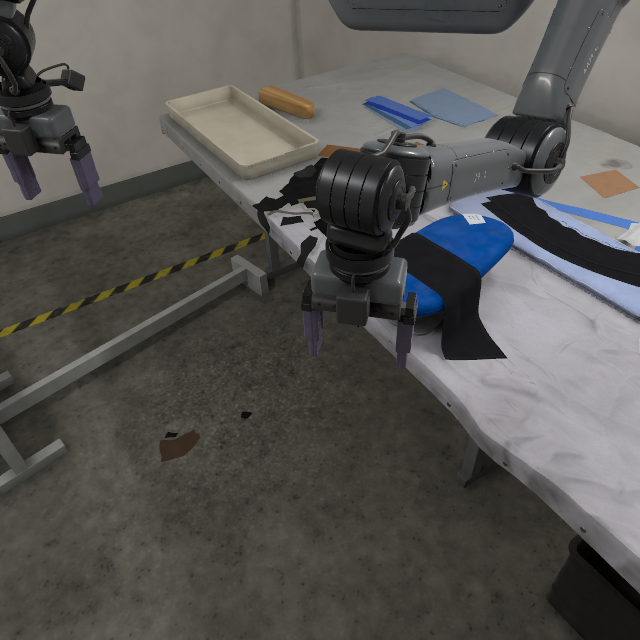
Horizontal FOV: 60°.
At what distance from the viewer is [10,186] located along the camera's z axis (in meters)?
2.699

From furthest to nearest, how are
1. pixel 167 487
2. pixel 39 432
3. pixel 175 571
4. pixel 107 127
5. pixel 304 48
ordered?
pixel 304 48, pixel 107 127, pixel 39 432, pixel 167 487, pixel 175 571

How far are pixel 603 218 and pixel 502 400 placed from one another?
25.94 inches

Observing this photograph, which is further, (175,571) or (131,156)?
(131,156)

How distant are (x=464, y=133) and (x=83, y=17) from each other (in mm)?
1849

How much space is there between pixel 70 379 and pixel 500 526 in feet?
4.993

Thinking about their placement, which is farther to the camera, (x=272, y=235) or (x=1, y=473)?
(x=1, y=473)

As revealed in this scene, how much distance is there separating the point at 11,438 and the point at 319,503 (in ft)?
3.566

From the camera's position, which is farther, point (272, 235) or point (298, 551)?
point (298, 551)

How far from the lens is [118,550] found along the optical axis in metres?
1.595

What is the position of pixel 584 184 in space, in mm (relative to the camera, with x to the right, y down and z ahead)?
(688, -353, 1447)

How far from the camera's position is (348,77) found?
2.089 meters

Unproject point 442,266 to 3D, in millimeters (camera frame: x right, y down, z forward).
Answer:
(231, -101, 1051)

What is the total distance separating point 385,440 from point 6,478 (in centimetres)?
120.5

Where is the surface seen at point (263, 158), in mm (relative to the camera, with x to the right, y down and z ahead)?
(-164, -470, 1618)

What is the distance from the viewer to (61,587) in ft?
5.001

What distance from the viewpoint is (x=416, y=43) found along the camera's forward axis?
2.291 meters

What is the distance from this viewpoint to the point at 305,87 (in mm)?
2029

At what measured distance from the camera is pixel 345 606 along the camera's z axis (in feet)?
4.790

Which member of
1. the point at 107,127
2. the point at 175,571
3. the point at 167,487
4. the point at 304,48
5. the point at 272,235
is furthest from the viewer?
the point at 304,48

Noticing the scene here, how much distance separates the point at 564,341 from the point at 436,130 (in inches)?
36.89

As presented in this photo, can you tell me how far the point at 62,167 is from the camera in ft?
9.116

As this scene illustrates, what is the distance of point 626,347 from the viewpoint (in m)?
1.014
